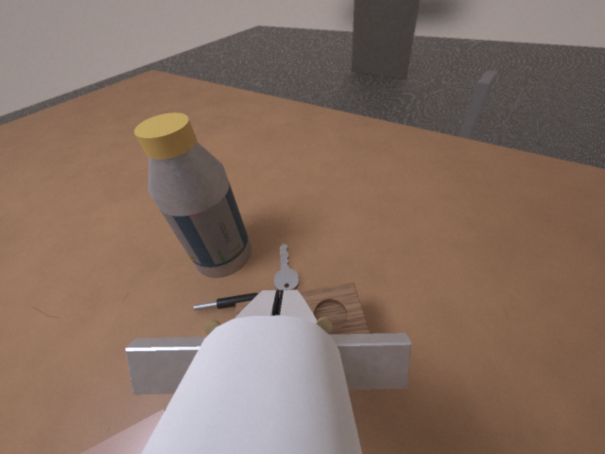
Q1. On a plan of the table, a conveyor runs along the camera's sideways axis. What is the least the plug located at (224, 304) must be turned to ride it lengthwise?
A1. 8 degrees

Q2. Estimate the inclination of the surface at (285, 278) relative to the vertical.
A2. 89 degrees

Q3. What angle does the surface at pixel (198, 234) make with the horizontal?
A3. 90 degrees

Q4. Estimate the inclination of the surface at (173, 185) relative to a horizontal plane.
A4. 63 degrees

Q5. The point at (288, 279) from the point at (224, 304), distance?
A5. 0.050 m

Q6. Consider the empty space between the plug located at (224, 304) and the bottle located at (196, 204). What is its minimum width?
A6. 0.022 m

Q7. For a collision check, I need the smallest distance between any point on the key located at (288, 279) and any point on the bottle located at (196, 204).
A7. 0.025 m

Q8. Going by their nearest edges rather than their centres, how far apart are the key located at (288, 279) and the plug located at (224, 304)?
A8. 0.011 m

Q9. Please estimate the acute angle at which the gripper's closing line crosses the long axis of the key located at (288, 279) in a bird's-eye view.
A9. 85 degrees

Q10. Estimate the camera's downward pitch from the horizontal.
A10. 46 degrees

